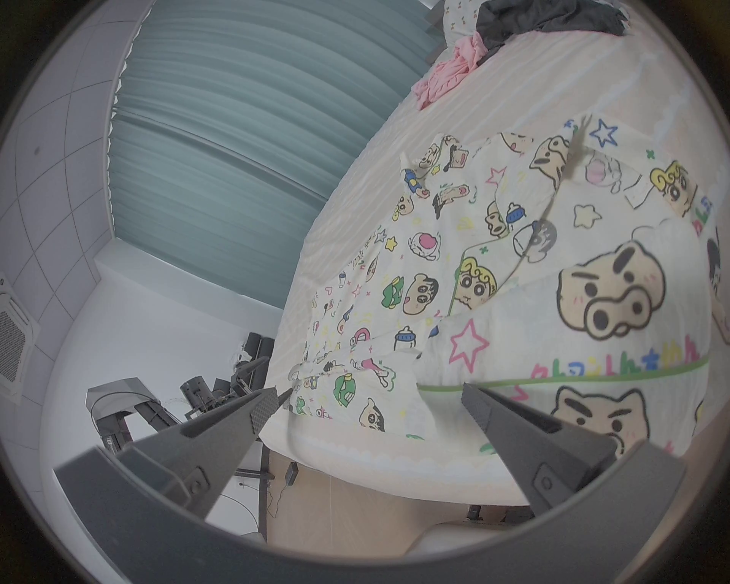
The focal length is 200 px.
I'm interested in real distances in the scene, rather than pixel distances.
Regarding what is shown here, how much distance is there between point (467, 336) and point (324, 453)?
292mm

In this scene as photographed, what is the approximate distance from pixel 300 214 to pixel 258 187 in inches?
16.81

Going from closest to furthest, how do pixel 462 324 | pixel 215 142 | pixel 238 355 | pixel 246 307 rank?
pixel 462 324 → pixel 215 142 → pixel 238 355 → pixel 246 307

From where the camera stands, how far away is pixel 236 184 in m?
1.328

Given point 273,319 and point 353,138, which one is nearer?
point 353,138

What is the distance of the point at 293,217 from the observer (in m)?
1.615

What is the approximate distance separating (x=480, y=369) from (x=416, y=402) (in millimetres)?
89

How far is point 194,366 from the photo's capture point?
1.596 meters

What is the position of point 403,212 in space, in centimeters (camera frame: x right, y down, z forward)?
(6.0, -12.3, 28.9)

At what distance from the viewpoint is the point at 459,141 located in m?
0.255

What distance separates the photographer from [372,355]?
20.8cm

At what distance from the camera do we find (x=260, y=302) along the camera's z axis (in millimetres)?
2404

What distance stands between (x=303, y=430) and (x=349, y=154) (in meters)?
1.603

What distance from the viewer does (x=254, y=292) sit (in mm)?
2262

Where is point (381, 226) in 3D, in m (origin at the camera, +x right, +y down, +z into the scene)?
(0.029, -0.117, 0.343)

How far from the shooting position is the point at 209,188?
1.299m

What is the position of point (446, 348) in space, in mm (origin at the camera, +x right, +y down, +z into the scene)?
(47, 33, 107)

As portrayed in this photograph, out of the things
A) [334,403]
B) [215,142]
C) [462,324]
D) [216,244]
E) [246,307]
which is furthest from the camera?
[246,307]

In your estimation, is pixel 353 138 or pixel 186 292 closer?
pixel 353 138

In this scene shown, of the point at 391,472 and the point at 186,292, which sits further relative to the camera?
the point at 186,292

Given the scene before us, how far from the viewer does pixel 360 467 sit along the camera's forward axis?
186mm

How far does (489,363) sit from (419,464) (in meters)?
0.119

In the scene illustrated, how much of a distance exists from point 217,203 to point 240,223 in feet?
0.906
